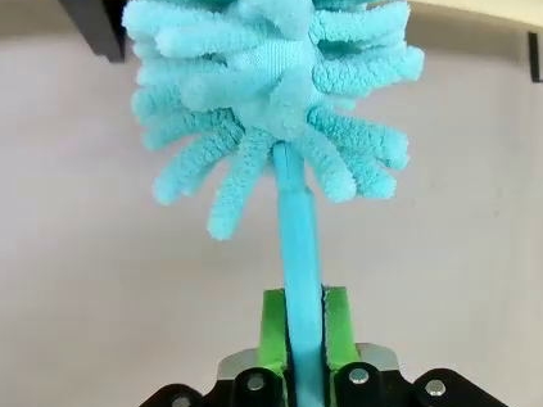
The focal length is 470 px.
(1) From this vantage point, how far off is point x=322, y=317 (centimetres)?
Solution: 12.5 cm
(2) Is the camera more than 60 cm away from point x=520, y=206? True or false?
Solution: false
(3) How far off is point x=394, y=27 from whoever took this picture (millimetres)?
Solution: 115 mm
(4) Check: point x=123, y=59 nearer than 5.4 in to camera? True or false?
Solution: false
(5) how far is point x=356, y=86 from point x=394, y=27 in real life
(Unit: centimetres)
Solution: 2.0 cm
